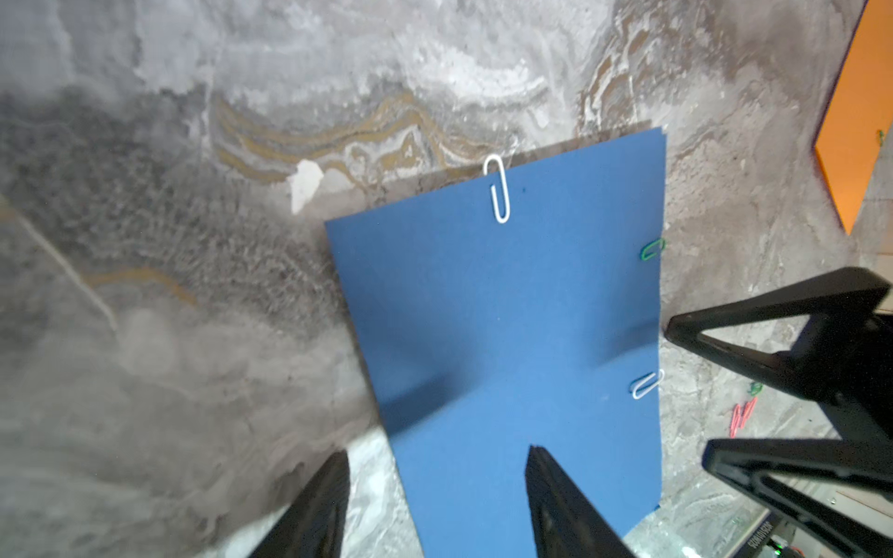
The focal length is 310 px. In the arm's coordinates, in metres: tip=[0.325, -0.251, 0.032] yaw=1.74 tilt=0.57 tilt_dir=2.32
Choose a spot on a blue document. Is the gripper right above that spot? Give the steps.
Blue document: pixel (507, 320)
Spot straight below the gripper: (418, 434)
Gap right in the image ≈ 0.035 m
Gap up in the image ≈ 0.035 m
Image right, in the arm's axes = (cos(yaw), sin(yaw)) = (cos(1.74), sin(1.74)) = (-0.168, 0.986)
Image up, in the arm's axes = (-sin(yaw), cos(yaw)) = (-0.986, -0.168)
Move = gap right · image right + gap up · image up = 0.035 · (-0.168, 0.986) + 0.035 · (-0.986, -0.168) = (-0.040, 0.029) m
New position = tip + move = (0.325, -0.251) + (-0.040, 0.029) = (0.285, -0.222) m
Length of the move = √((-0.040)² + 0.029²) = 0.049 m
Lined up (within 0.02 m)? 0.049 ≥ 0.02, so no
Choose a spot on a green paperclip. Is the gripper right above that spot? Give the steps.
Green paperclip: pixel (646, 254)
Spot straight below the gripper: (418, 434)
Gap right in the image ≈ 0.119 m
Gap up in the image ≈ 0.054 m
Image right, in the arm's axes = (cos(yaw), sin(yaw)) = (cos(1.74), sin(1.74)) = (-0.168, 0.986)
Image up, in the arm's axes = (-sin(yaw), cos(yaw)) = (-0.986, -0.168)
Move = gap right · image right + gap up · image up = 0.119 · (-0.168, 0.986) + 0.054 · (-0.986, -0.168) = (-0.073, 0.108) m
New position = tip + move = (0.325, -0.251) + (-0.073, 0.108) = (0.252, -0.143) m
Length of the move = √((-0.073)² + 0.108²) = 0.130 m
Lined up (within 0.02 m)? 0.130 ≥ 0.02, so no
